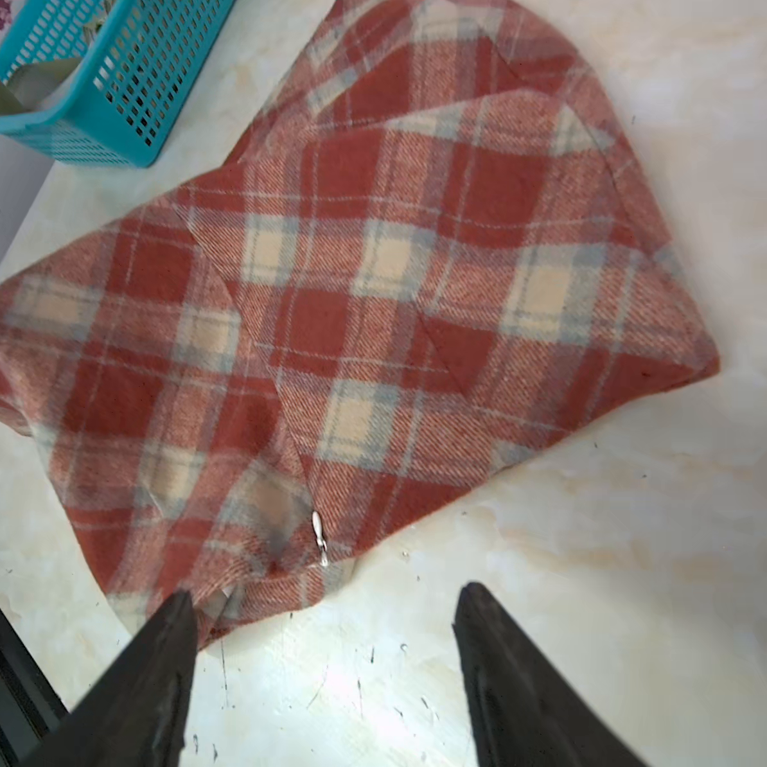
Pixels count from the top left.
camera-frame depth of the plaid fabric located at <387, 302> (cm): 25.3
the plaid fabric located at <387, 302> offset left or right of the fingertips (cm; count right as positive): 3.2
